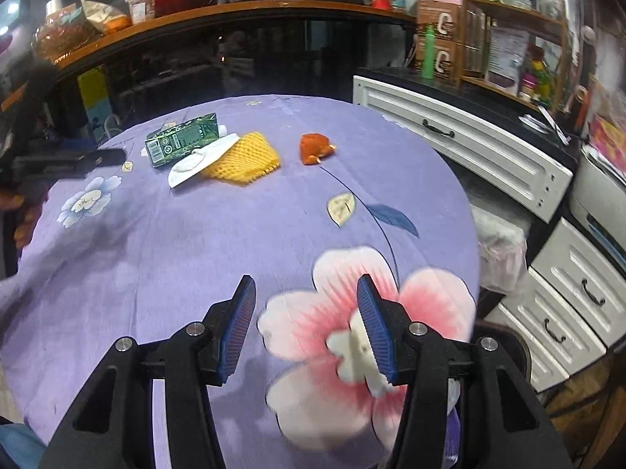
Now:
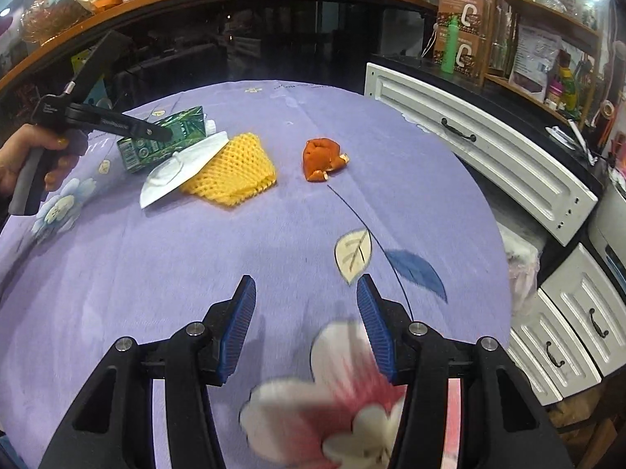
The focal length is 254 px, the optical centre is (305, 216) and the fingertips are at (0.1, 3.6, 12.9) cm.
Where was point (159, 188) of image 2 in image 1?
[185, 173]
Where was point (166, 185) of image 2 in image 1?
[191, 170]
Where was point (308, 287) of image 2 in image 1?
[308, 229]
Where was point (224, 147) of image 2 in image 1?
[237, 142]
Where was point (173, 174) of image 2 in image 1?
[196, 163]
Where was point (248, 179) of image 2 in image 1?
[258, 163]
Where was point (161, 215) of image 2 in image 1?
[186, 193]
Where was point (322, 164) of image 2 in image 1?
[315, 150]
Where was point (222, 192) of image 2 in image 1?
[239, 171]
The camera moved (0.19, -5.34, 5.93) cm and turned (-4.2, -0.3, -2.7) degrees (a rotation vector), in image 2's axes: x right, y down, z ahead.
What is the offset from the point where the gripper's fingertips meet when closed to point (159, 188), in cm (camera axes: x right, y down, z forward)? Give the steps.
In image 1: (185, 173)
Lens distortion: too large to triangulate
Estimated depth ≈ 21.4 cm
Right of the camera ≈ -14.1 cm
Down from the camera ≈ -2.7 cm
From the fingertips = (right, down, depth) − fingertips = (-14.1, -2.7, 21.4) − (0.1, 3.6, 12.9) = (-14.2, -6.3, 8.5) cm
If I closed now, would that point be between the fingertips? no
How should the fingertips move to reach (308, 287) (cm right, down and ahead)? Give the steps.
In image 1: (308, 229)
Lens distortion: small
Without the rotation = (308, 229) rotated by (4.2, 0.3, 2.7) degrees = (309, 211)
Shift in y = 211 − 287 = -76 px
Pixels from centre = 211 − 216 = -5 px
Depth = (focal length × move down − pixels from centre × move ahead) ÷ shift = (254 × (-5.34) − (-5) × 5.93) ÷ (-76) = (-1356.36 − (-29.65)) ÷ (-76) = -1326.71 ÷ (-76) = 17.5 cm
Right of the camera = (x − centre x) × depth ÷ focal length = (308 − 305) × 17.5 ÷ 254 = 0.2 cm
Down from the camera = (y − centre y) × depth ÷ focal length = (287 − 216) × 17.5 ÷ 254 = 4.9 cm
From the fingertips = (right, down, depth) − fingertips = (0.2, 4.9, 17.5) − (0.1, 3.6, 12.9) = (0.1, 1.3, 4.6) cm
If I closed now, would that point be between the fingertips? no
